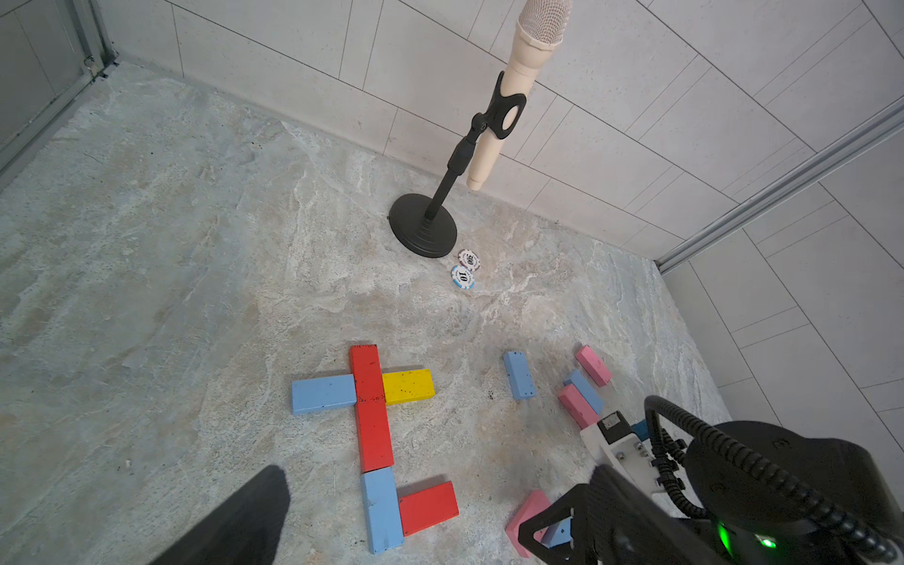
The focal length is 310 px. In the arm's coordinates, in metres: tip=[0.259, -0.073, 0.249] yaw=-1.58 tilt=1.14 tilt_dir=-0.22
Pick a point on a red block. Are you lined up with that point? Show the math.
Red block: at (428, 507)
Spot straight below the gripper: (319, 516)
Gap right in the image ≈ 0.099 m
Gap up in the image ≈ 0.008 m
Image right, in the arm's axes = (cos(yaw), sin(yaw)) = (cos(-1.58), sin(-1.58)) = (-0.009, -1.000)
Image up, in the arm's axes = (-sin(yaw), cos(yaw)) = (1.000, -0.009)
Move = gap right × image right + gap up × image up = 0.099 × (-0.009, -1.000) + 0.008 × (1.000, -0.009) = (0.007, -0.099) m
Target = tip + move = (0.259, -0.073) + (0.007, -0.099) = (0.266, -0.172) m
Distance to move = √(0.007² + (-0.099)²) = 0.099 m
Lined up (within 0.02 m)? 0.099 ≥ 0.02, so no
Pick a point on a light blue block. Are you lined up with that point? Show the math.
Light blue block: at (516, 361)
Spot straight below the gripper: (319, 516)
Gap right in the image ≈ 0.225 m
Gap up in the image ≈ 0.171 m
Image right, in the arm's axes = (cos(yaw), sin(yaw)) = (cos(-1.58), sin(-1.58)) = (-0.009, -1.000)
Image up, in the arm's axes = (-sin(yaw), cos(yaw)) = (1.000, -0.009)
Move = gap right × image right + gap up × image up = 0.225 × (-0.009, -1.000) + 0.171 × (1.000, -0.009) = (0.169, -0.227) m
Target = tip + move = (0.259, -0.073) + (0.169, -0.227) = (0.428, -0.300) m
Distance to move = √(0.169² + (-0.227)²) = 0.283 m
Lined up (within 0.02 m)? 0.283 ≥ 0.02, so no
